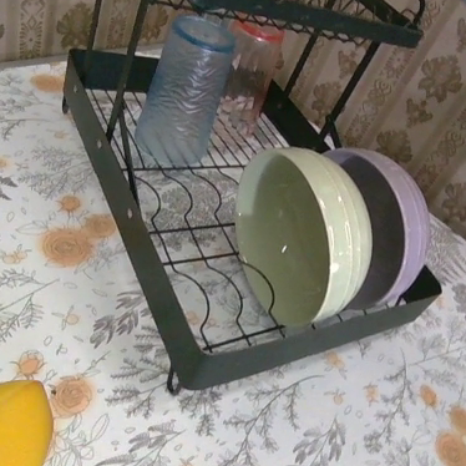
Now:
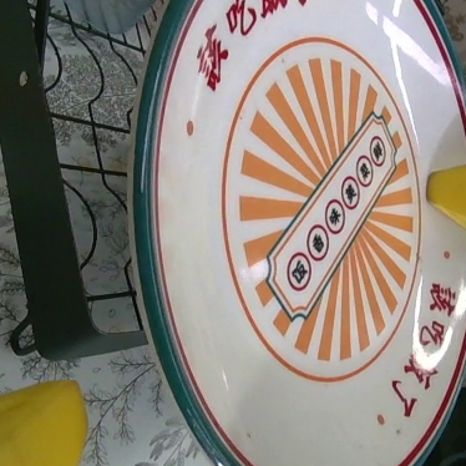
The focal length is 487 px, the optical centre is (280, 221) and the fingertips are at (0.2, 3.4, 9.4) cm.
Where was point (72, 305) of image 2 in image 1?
[187, 343]
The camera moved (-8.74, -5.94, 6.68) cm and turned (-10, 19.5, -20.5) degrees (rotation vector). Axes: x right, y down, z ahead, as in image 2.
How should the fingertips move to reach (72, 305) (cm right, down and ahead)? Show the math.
In image 1: (187, 343)
Lens distortion: small
With the camera's turn undone = (187, 343) rotated by (10, -19.5, 20.5) degrees = (-25, 191)
Shift in y = 191 - 305 = -114 px
Pixels from centre = 191 - 221 = -30 px
Depth = (focal length * move down - pixels from centre * move ahead) / shift = (487 * (-5.94) - (-30) * 6.68) / (-114) = (-2892.78 - (-200.4)) / (-114) = -2692.38 / (-114) = 23.6 cm
Right of the camera = (x - centre x) * depth / focal length = (72 - 280) * 23.6 / 487 = -10.1 cm
Down from the camera = (y - centre y) * depth / focal length = (305 - 221) * 23.6 / 487 = 4.1 cm
From the fingertips = (right, down, depth) - fingertips = (-10.1, 4.1, 23.6) - (0.2, 3.4, 9.4) = (-10.3, 0.7, 14.2) cm
Between the fingers? no
